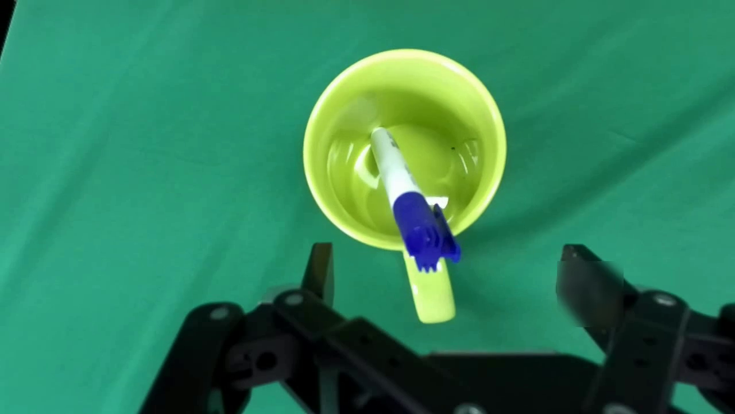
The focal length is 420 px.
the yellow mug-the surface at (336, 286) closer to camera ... The yellow mug
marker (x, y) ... (414, 221)
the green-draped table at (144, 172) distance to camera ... 29.4 cm
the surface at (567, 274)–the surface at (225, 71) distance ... 25.4 cm
